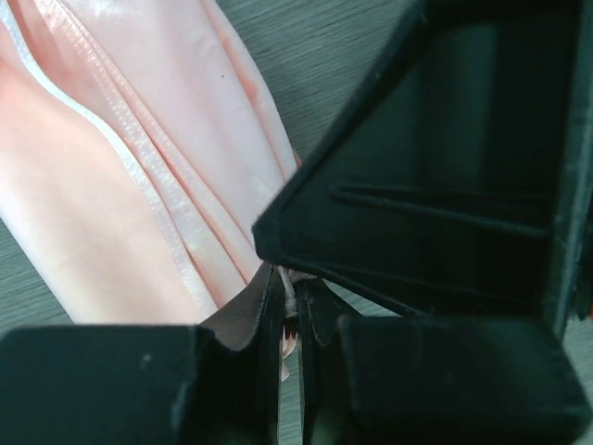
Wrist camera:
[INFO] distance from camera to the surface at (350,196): 9 centimetres
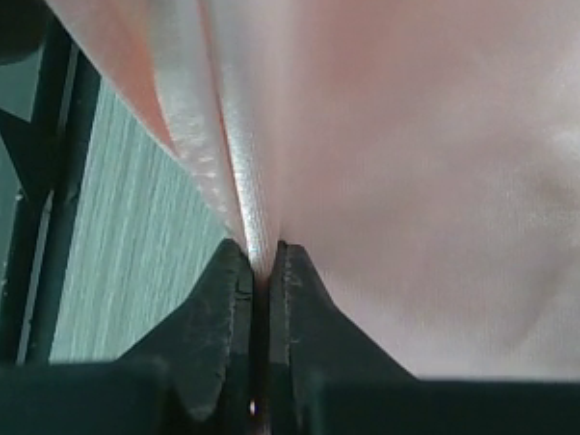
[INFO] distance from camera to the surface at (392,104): 18 centimetres
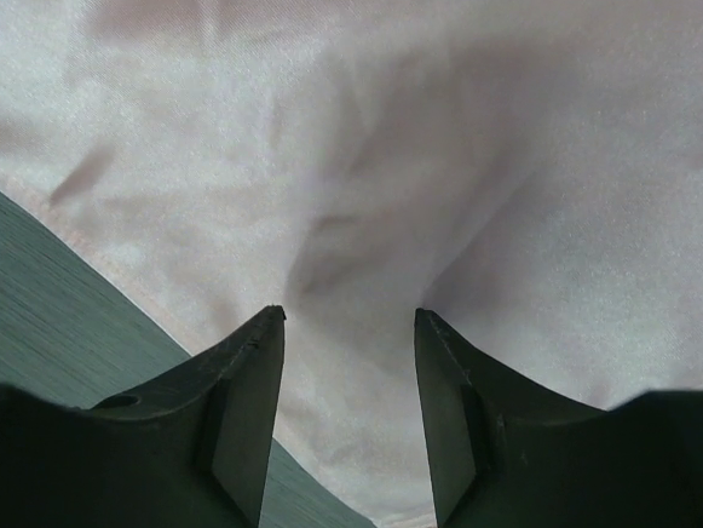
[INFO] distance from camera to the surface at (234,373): 9 centimetres
